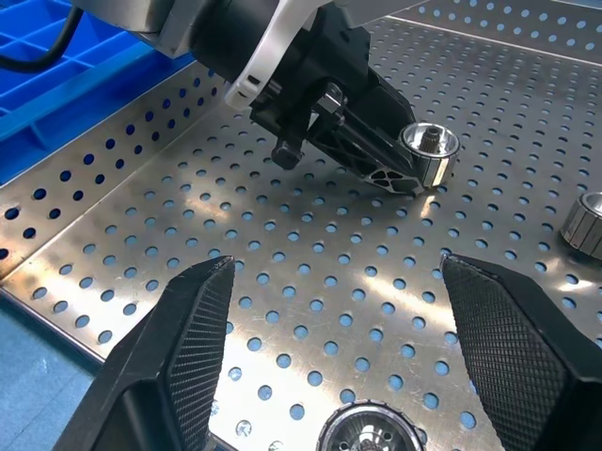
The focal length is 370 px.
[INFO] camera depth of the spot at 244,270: 21.7 cm
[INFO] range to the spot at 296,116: 19.4 cm
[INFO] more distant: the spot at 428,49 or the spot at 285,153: the spot at 428,49
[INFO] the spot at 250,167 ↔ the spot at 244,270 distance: 8.5 cm
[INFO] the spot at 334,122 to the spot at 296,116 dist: 2.0 cm
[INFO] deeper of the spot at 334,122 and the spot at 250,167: the spot at 250,167
